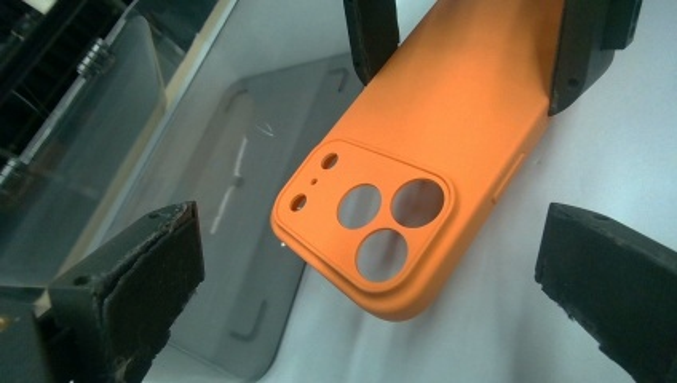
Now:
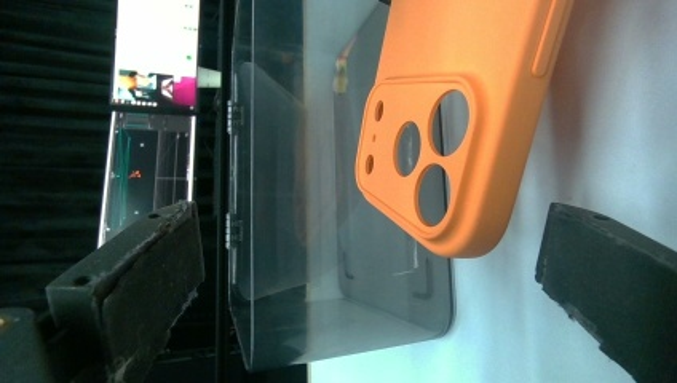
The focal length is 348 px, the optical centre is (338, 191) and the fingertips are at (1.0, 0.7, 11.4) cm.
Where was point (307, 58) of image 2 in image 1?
[200, 49]
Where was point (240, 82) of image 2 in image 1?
[126, 31]
